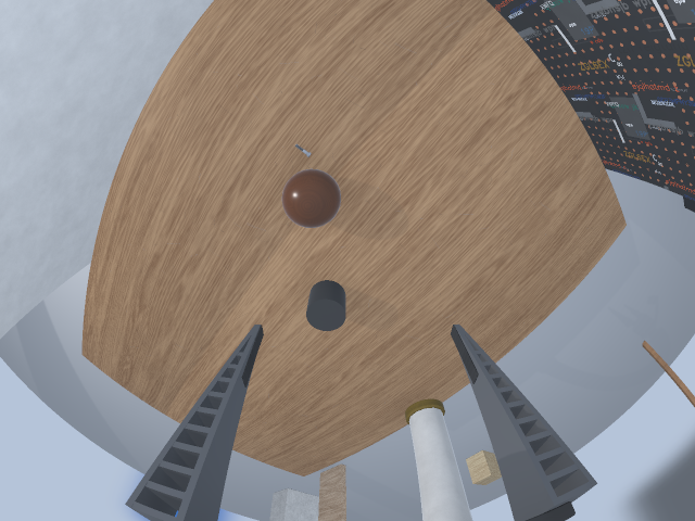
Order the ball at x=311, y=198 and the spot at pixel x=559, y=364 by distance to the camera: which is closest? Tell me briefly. The ball at x=311, y=198 is closest.
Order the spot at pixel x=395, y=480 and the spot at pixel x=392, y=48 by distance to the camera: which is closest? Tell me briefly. The spot at pixel x=392, y=48 is closest.
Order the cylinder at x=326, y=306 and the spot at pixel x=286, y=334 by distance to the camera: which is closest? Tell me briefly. The cylinder at x=326, y=306 is closest.
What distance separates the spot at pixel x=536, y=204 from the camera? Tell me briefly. It's about 37.0 centimetres away.
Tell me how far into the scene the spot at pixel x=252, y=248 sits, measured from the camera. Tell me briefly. The camera is 39.6 centimetres from the spot at pixel x=252, y=248.
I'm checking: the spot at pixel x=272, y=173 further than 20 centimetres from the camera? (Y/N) Y
